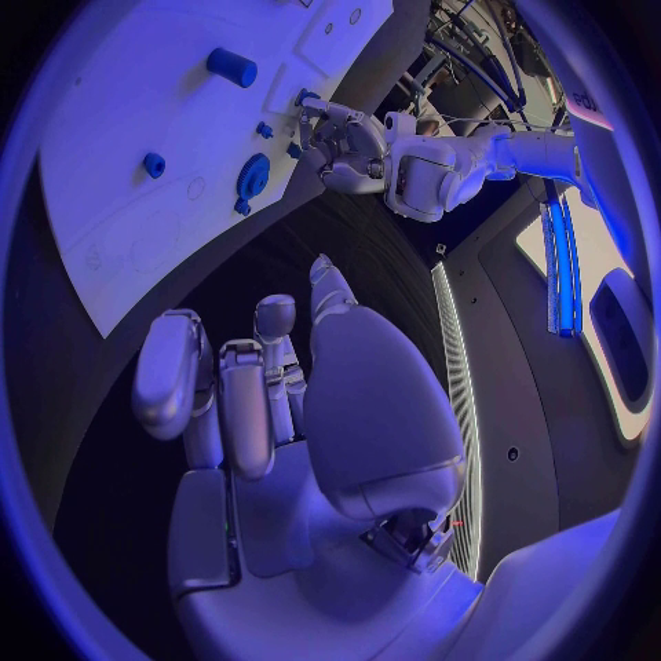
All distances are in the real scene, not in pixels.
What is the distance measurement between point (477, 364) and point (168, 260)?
1.973m

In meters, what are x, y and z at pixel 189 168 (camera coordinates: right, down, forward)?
(-0.129, -0.123, 0.122)

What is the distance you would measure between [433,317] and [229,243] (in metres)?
2.143

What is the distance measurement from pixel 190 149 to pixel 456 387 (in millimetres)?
1919

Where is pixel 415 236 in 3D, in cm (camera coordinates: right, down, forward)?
(131.5, -110.8, 240.7)

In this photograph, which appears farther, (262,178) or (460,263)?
(460,263)

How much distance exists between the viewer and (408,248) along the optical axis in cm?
235.7

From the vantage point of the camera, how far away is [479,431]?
103.4 cm

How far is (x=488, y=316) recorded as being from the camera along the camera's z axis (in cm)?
144.9

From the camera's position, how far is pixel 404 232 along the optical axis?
2414 mm

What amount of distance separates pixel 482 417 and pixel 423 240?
2.101m

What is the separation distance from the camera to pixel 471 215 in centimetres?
210.5

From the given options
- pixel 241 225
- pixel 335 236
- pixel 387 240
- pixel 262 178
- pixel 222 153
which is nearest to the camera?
pixel 222 153

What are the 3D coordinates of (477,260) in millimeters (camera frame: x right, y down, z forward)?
(2000, -734, 1901)

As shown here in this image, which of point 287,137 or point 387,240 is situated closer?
point 287,137

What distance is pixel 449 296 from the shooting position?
2093 mm

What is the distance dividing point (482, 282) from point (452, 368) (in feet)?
3.146

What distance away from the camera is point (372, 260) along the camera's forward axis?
5.113 feet

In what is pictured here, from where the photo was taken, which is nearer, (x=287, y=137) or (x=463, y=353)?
(x=287, y=137)

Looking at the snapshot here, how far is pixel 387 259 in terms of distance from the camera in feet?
5.809

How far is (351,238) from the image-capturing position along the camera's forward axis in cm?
148.0

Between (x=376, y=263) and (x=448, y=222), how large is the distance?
1.725 metres

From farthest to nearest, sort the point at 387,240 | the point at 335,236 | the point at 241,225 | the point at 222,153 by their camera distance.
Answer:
the point at 387,240 > the point at 335,236 > the point at 241,225 > the point at 222,153
